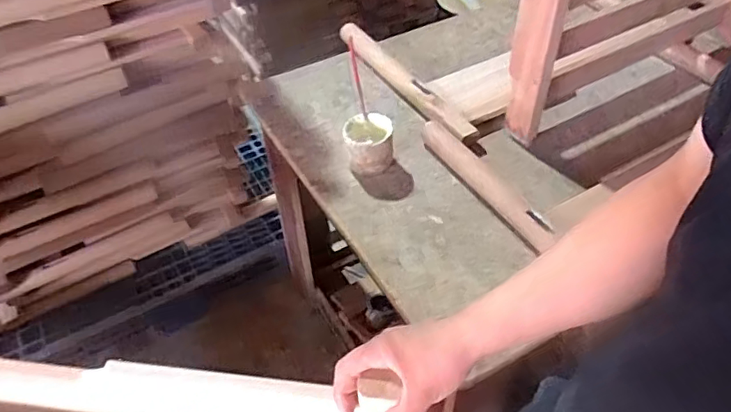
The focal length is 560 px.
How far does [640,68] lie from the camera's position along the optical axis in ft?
3.998

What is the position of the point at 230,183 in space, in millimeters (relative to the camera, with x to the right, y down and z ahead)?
(-382, -64, 1573)

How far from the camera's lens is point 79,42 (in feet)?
3.671

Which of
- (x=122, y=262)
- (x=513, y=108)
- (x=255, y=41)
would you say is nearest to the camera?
(x=513, y=108)

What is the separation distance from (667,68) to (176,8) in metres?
1.077

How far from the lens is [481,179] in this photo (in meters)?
1.002

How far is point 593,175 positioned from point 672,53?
1.397ft

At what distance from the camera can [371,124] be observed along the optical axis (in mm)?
990

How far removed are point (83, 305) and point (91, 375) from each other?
3.267 feet

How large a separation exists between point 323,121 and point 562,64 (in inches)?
18.38

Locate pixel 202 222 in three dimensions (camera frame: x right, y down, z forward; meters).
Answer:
(-0.464, 0.046, 1.586)

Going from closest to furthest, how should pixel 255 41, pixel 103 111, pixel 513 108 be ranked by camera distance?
1. pixel 513 108
2. pixel 103 111
3. pixel 255 41

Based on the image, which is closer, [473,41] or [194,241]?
[473,41]

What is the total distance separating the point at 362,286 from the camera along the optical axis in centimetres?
149.4

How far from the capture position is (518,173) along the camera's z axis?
100.3cm

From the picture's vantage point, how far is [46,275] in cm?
138.5

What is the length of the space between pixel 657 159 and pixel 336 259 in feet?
3.020

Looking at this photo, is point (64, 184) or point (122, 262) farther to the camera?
point (122, 262)

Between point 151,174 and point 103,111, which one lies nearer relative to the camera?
point 103,111

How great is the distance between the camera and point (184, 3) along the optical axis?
1.197 meters

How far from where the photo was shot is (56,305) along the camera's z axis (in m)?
1.459

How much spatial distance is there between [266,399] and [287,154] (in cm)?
56.2

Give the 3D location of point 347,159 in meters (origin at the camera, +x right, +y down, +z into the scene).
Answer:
(-0.034, -0.085, 1.027)
